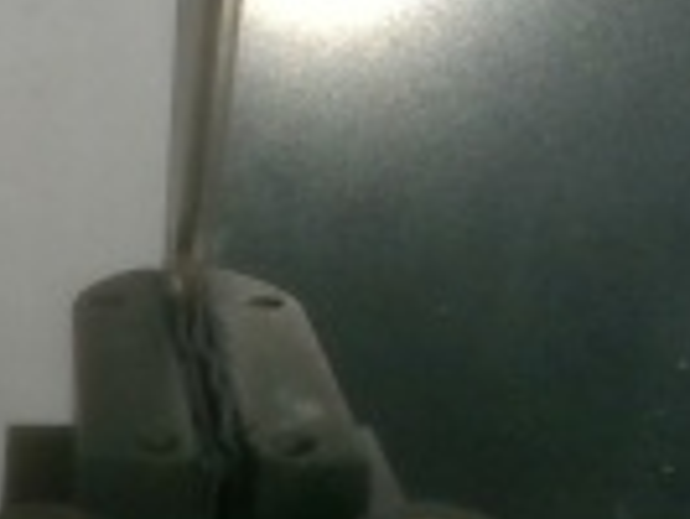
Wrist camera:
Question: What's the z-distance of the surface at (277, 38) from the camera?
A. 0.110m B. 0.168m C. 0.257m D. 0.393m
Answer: A

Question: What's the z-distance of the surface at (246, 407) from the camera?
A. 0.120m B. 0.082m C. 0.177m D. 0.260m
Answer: B

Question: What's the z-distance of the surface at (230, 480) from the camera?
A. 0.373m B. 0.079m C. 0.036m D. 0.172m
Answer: B

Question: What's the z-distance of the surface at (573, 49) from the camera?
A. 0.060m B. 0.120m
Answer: B

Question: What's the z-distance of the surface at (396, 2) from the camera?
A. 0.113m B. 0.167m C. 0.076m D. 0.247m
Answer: A

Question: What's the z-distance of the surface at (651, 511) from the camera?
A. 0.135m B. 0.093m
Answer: A

